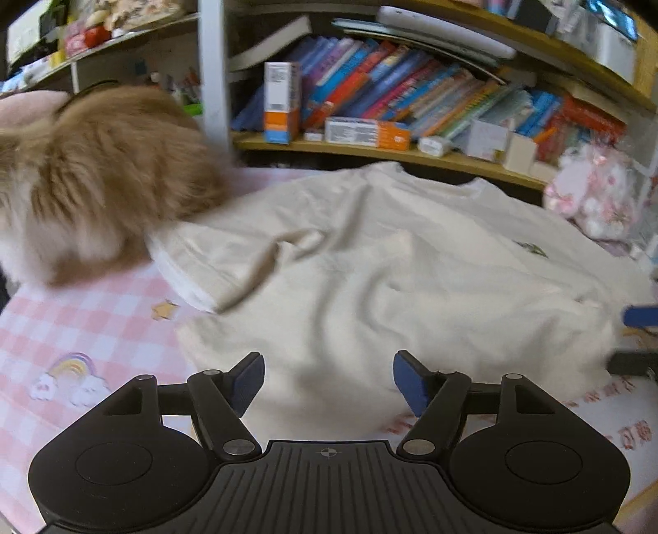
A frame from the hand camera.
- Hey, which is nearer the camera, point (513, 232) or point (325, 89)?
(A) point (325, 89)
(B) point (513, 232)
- (B)
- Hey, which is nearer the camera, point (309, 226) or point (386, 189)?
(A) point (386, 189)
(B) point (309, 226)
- (B)
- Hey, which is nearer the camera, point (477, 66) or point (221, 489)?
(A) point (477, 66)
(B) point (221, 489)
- (B)
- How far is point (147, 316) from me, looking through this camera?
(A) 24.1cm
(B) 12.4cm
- (A)
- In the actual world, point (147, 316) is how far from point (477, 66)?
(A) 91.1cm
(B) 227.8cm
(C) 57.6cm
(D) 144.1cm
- (C)
